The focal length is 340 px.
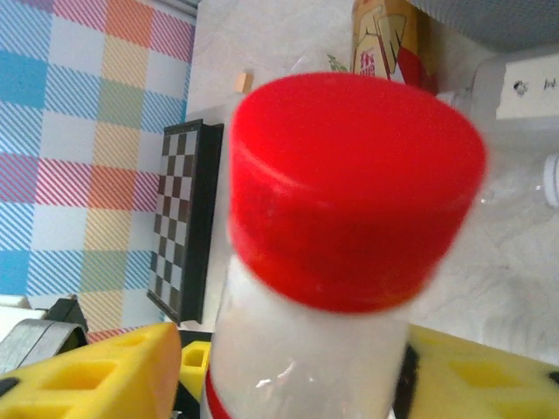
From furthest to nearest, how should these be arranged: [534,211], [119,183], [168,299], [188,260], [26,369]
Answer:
1. [119,183]
2. [168,299]
3. [188,260]
4. [534,211]
5. [26,369]

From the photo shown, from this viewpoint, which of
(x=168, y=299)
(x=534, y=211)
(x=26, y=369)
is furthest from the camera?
(x=168, y=299)

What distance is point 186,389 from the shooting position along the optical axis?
182 millimetres

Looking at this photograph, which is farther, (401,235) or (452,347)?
(452,347)

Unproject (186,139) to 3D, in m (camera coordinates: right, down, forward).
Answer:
(-0.159, -0.128, 0.613)

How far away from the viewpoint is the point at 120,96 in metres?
0.701

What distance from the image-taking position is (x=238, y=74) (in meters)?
0.538

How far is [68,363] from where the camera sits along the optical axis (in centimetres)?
6.9

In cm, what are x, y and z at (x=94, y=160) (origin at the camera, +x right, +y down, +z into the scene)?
(-36.2, -10.1, 68.3)

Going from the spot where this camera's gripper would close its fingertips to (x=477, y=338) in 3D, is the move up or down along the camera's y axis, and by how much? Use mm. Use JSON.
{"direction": "down", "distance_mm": 62}

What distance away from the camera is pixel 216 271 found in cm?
57.6

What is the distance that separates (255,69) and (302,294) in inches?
20.75

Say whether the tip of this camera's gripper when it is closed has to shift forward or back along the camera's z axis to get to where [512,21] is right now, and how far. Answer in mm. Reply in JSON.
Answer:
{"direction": "forward", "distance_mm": 98}

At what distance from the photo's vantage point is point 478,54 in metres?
0.270

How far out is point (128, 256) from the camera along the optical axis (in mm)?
738

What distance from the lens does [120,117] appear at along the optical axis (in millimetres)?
705

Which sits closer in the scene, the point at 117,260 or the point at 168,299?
the point at 168,299

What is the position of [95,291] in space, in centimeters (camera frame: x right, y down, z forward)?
(-37.1, 16.6, 70.3)

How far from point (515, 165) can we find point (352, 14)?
18.6cm

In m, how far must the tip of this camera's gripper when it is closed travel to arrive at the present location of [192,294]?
0.530

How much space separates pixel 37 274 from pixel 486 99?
0.743 metres

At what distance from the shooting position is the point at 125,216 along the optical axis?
727mm

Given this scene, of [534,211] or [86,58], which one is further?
[86,58]

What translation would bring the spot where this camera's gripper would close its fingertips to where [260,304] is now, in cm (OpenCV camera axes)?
(-0.4, -1.9, -3.3)

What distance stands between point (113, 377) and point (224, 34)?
2.161 feet

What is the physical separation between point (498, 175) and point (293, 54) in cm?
30.8

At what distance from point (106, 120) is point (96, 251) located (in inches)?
10.53
